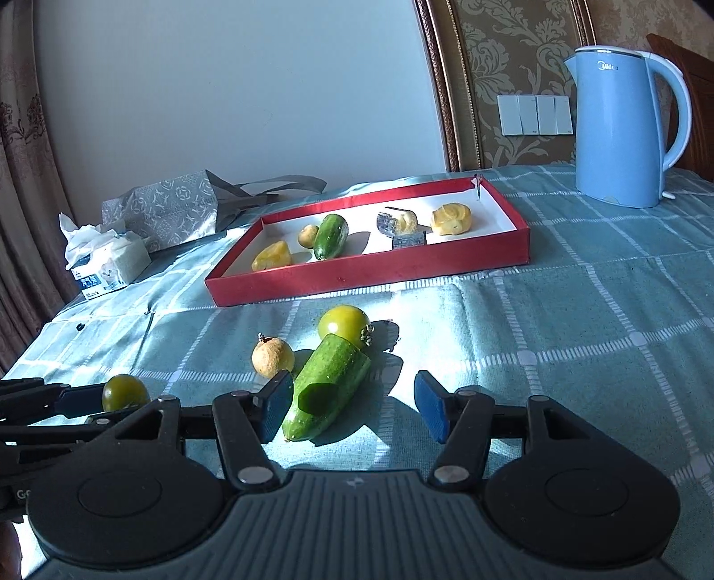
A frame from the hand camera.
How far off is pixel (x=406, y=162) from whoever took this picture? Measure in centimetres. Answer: 73.2
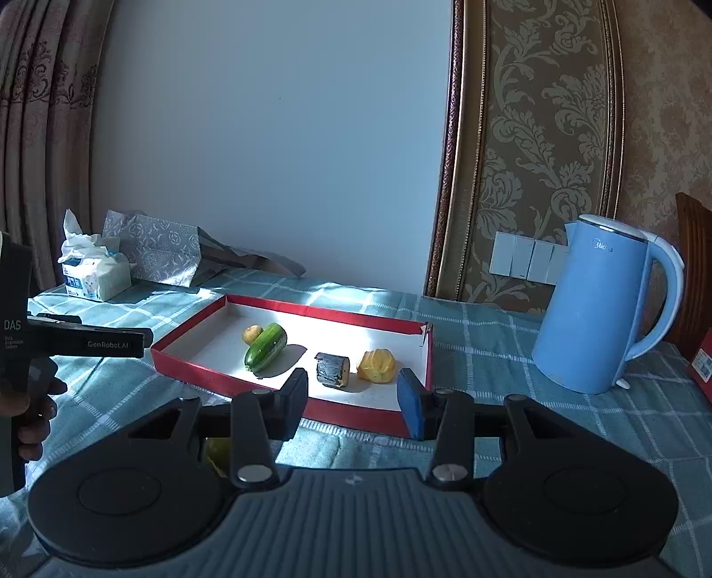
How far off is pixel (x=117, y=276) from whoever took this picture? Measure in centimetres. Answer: 52.0
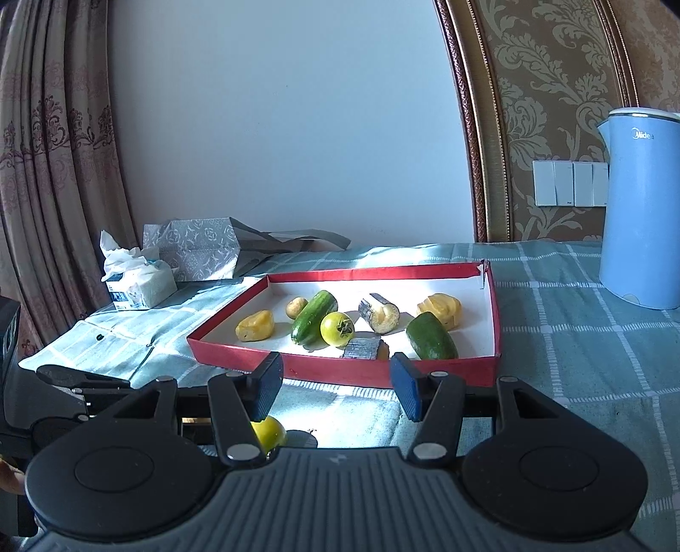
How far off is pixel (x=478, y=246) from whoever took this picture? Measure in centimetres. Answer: 52.6
